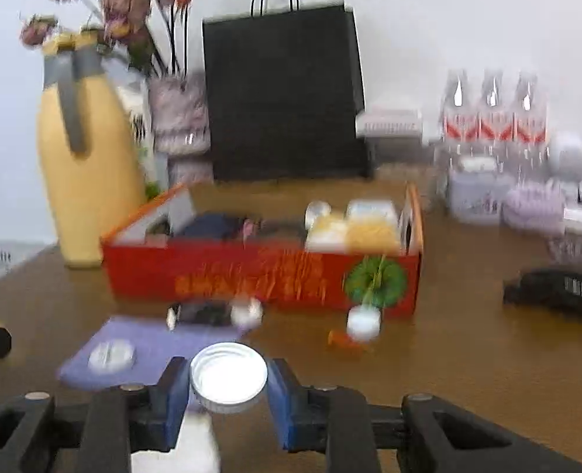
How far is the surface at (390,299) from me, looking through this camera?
~385 mm
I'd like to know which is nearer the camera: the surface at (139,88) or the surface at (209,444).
The surface at (209,444)
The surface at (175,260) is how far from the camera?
~420 mm
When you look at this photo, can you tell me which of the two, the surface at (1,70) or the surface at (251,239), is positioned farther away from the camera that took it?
The surface at (1,70)
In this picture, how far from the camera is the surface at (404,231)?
~520 mm
